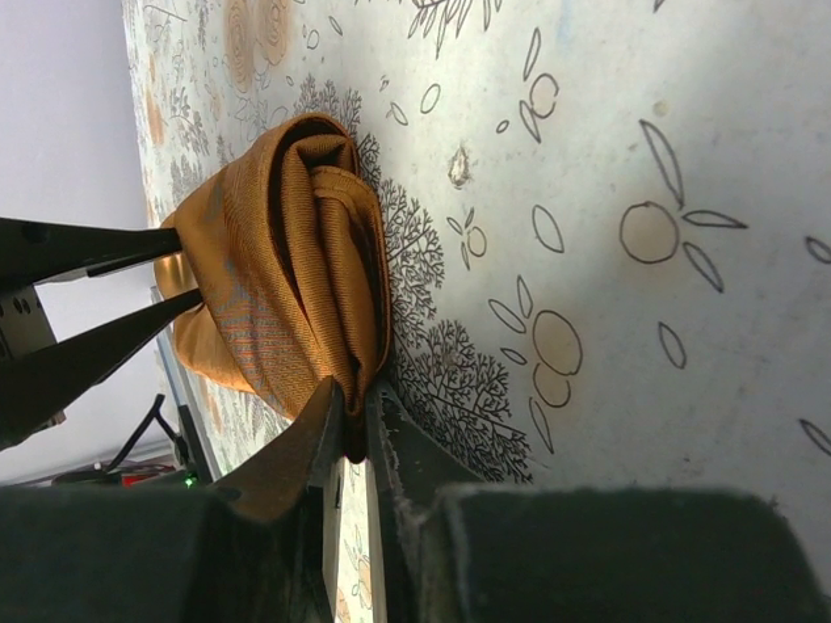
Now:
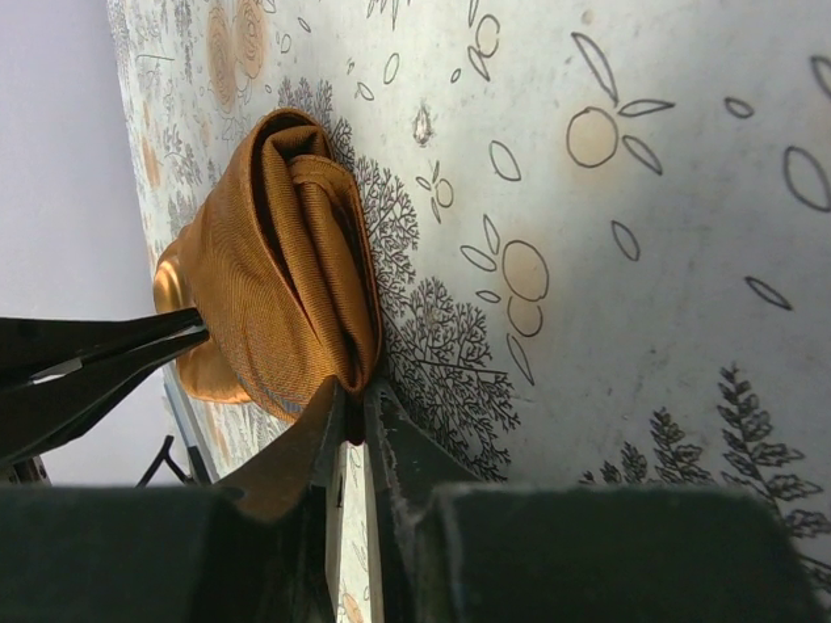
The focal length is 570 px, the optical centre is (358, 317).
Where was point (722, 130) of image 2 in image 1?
[798, 268]
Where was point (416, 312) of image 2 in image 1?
[433, 349]
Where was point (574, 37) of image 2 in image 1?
[642, 125]
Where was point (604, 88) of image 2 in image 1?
[669, 187]
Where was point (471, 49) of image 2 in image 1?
[524, 104]
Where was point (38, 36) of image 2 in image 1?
out of view
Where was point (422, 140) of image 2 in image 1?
[457, 182]
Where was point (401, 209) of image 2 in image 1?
[426, 243]
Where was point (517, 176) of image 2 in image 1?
[560, 248]
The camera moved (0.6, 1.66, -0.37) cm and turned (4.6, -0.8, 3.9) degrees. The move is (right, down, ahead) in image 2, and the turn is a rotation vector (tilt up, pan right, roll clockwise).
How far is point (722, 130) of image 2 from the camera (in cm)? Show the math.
Match in image 1: (798, 268)
Lens distortion: small
With the camera's turn undone = (798, 268) rotated by (-4.6, 0.8, -3.9) degrees = (805, 283)
Disparity in y = 283 - 130 = 153 px
Pixels from centre = 283 - 317 = -34 px
Depth = (focal length * move down - pixels from centre * move ahead) / disparity = (570 * 1.66 - (-34) * (-0.37)) / 153 = (946.2 - 12.58) / 153 = 933.62 / 153 = 6.1 cm
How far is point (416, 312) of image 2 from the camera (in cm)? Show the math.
Match in image 1: (433, 349)
Lens distortion: small
With the camera's turn undone = (433, 349) rotated by (-4.6, 0.8, -3.9) degrees = (445, 390)
Disparity in y = 390 - 312 = 78 px
Pixels from centre = 390 - 317 = 73 px
Depth = (focal length * move down - pixels from centre * move ahead) / disparity = (570 * 1.66 - 73 * (-0.37)) / 78 = (946.2 - (-27.01)) / 78 = 973.21 / 78 = 12.5 cm
